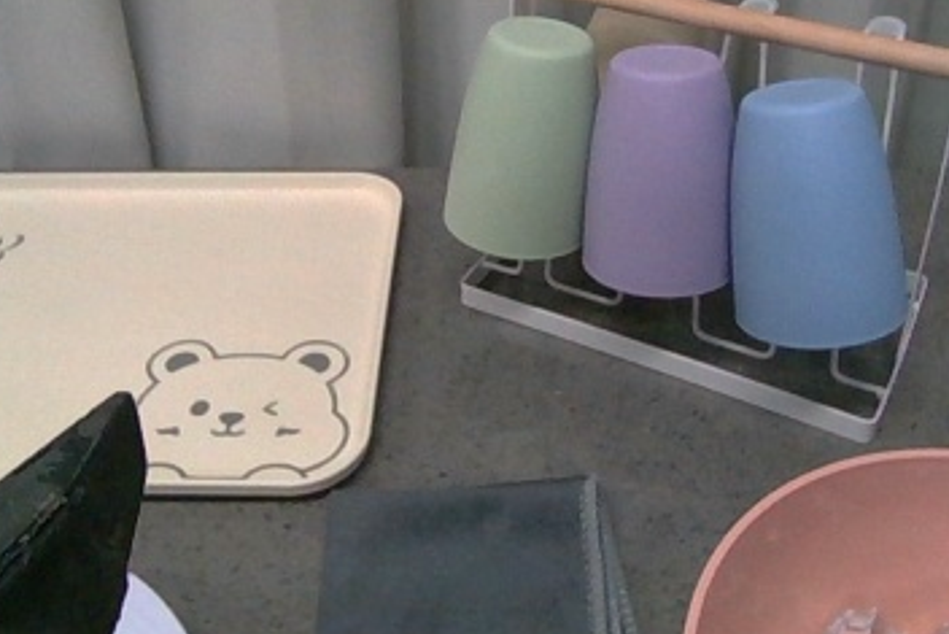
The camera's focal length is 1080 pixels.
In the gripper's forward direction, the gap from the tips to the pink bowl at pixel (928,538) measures 19 cm.
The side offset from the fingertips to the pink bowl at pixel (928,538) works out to 15 cm to the right.
